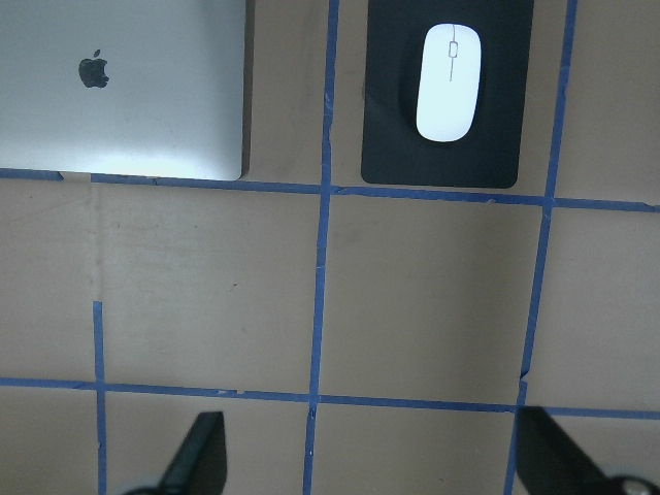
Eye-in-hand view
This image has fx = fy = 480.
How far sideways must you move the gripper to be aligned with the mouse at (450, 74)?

right by 102mm

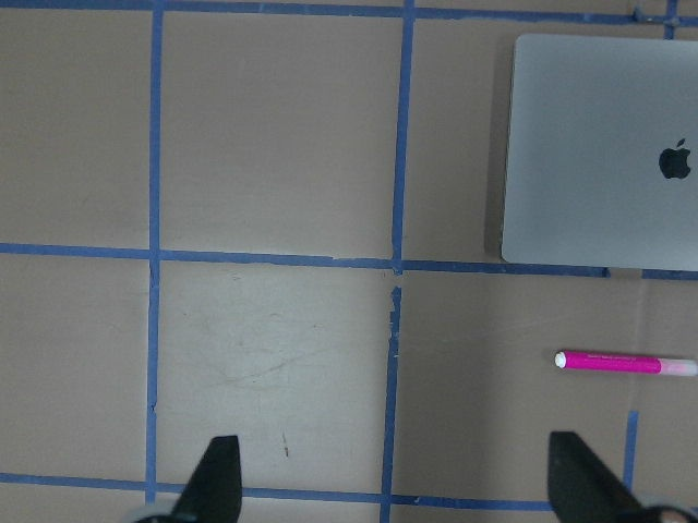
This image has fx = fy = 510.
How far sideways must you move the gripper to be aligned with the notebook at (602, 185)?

right by 220mm

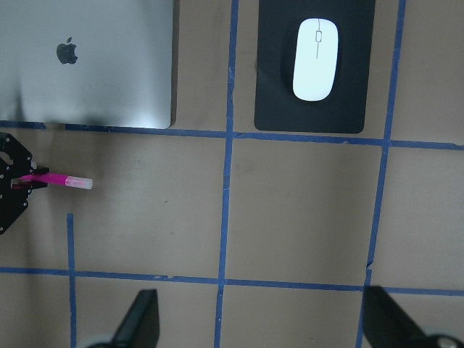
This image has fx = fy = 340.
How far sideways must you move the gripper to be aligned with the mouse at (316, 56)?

right by 103mm

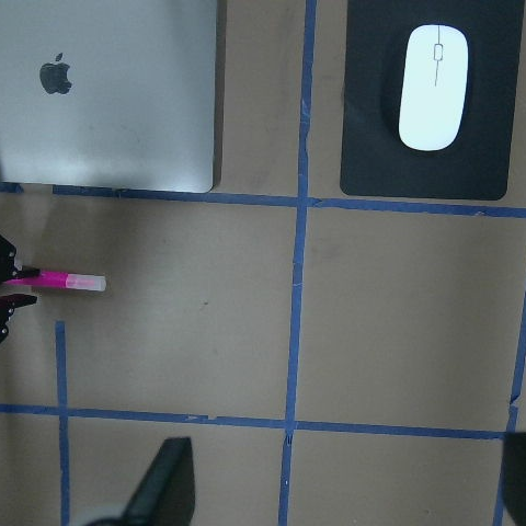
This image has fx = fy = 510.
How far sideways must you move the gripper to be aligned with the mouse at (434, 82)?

right by 104mm

